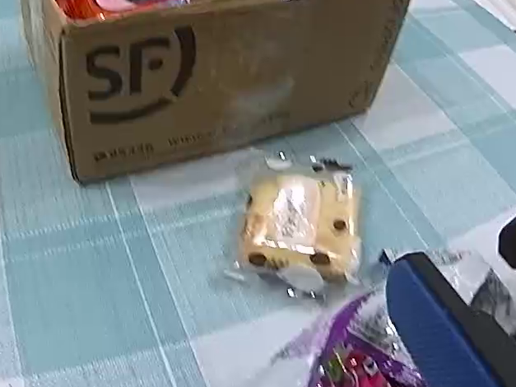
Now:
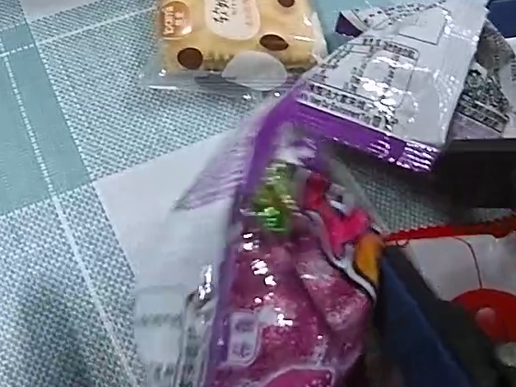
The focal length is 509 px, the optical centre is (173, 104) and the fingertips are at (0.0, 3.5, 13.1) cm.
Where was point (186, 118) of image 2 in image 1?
[252, 299]
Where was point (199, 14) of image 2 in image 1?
[273, 227]
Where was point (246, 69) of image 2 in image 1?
[295, 274]
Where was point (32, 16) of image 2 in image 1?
[144, 206]
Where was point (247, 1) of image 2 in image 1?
[310, 221]
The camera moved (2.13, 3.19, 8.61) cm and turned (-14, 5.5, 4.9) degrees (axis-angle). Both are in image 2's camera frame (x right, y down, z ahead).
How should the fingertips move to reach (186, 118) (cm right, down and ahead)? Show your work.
Same point in image 1: (252, 299)
Lens distortion: too large to triangulate
Depth ≈ 20.6 cm
Right of the camera = (x − centre x) × depth ÷ focal length = (186 − 173) × 20.6 ÷ 509 = 0.5 cm
Down from the camera = (y − centre y) × depth ÷ focal length = (118 − 104) × 20.6 ÷ 509 = 0.6 cm
From the fingertips = (right, down, depth) − fingertips = (0.5, 0.6, 20.6) − (0.0, 3.5, 13.1) = (0.5, -2.9, 7.5) cm
Would closing now pinch that exact spot? no
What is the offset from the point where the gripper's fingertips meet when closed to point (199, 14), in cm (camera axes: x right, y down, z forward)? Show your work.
Same point in image 1: (273, 227)
Lens distortion: too large to triangulate
Depth ≈ 19.4 cm
Right of the camera = (x − centre x) × depth ÷ focal length = (199 − 173) × 19.4 ÷ 509 = 1.0 cm
Down from the camera = (y − centre y) × depth ÷ focal length = (14 − 104) × 19.4 ÷ 509 = -3.4 cm
From the fingertips = (right, down, depth) − fingertips = (1.0, -3.4, 19.4) − (0.0, 3.5, 13.1) = (1.0, -6.9, 6.3) cm
Would closing now pinch that exact spot? no
